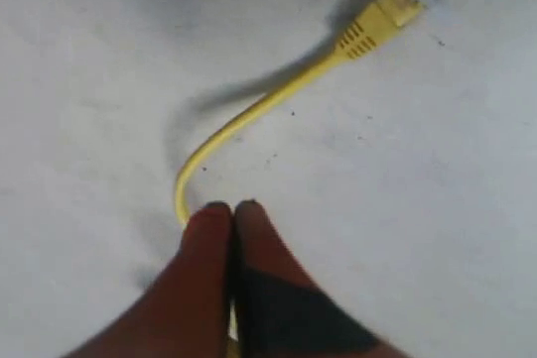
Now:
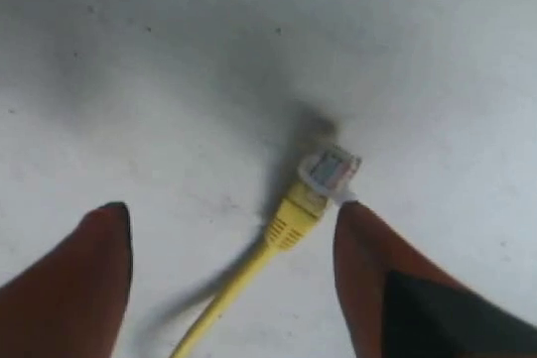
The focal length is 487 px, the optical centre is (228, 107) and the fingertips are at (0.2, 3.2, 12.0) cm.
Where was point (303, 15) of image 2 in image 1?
out of view
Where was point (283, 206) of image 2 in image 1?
[367, 10]
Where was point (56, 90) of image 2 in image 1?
out of view
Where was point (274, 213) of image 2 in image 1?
[355, 15]
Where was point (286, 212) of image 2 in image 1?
[367, 17]
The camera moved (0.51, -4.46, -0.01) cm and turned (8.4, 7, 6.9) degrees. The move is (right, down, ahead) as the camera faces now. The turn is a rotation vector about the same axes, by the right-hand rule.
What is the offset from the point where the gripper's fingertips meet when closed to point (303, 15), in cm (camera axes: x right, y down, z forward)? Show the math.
Same point in image 1: out of view, so can't triangulate
Depth by eye ~ 12.9 cm
Right of the camera = (x - centre x) * depth / focal length = (303 - 228) * 12.9 / 487 = 2.0 cm
Down from the camera = (y - centre y) * depth / focal length = (15 - 107) * 12.9 / 487 = -2.4 cm
Offset = (right, down, depth) - fingertips = (2.0, -2.4, 12.9) - (0.2, 3.2, 12.0) = (1.8, -5.6, 0.9) cm
Would closing now pinch that exact spot? no
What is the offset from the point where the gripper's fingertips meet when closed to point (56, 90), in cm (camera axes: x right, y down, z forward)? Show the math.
Same point in image 1: out of view, so can't triangulate
Depth by eye ~ 15.5 cm
Right of the camera = (x - centre x) * depth / focal length = (56 - 228) * 15.5 / 487 = -5.5 cm
Down from the camera = (y - centre y) * depth / focal length = (90 - 107) * 15.5 / 487 = -0.5 cm
Offset = (right, down, depth) - fingertips = (-5.5, -0.5, 15.5) - (0.2, 3.2, 12.0) = (-5.7, -3.7, 3.5) cm
Would closing now pinch that exact spot? no
